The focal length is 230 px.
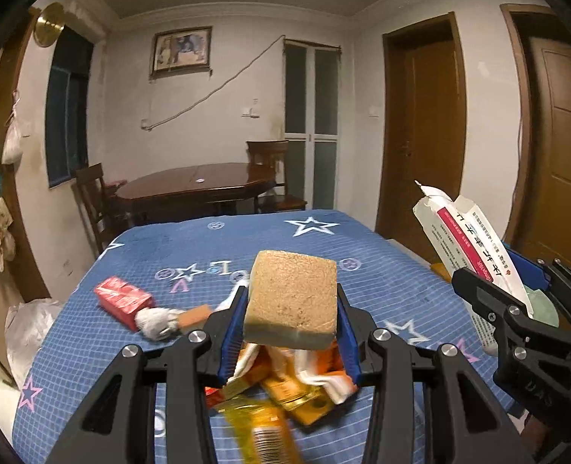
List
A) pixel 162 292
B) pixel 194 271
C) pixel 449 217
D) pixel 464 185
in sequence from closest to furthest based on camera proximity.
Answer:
pixel 449 217, pixel 162 292, pixel 194 271, pixel 464 185

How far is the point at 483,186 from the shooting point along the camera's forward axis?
1.07 metres

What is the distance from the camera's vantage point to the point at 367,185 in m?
2.41

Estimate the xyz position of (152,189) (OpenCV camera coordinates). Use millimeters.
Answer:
(-764, -246, 1162)

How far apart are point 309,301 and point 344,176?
9.043 ft

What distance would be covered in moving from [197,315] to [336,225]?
0.47 meters

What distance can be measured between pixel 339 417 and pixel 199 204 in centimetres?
111.5

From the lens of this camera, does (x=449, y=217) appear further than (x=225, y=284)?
No

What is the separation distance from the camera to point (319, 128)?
2423 millimetres

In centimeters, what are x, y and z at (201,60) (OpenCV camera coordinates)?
(-81.9, -166.1, 168.8)

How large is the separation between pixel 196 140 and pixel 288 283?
2288 millimetres

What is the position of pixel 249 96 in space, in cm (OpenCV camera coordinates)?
(-36.3, -134.8, 201.8)

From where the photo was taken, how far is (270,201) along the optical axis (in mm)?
2262

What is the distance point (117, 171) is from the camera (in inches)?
71.80

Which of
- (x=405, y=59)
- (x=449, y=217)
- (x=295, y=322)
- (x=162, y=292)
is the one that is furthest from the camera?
(x=405, y=59)

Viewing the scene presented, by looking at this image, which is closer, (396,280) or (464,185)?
(396,280)

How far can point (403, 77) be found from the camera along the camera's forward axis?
171.8 centimetres

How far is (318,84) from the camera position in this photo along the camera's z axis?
2215mm

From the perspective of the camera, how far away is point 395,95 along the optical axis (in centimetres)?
179.2

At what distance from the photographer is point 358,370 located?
60mm

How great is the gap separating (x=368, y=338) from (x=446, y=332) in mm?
297

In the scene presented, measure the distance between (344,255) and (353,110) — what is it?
8.155 ft
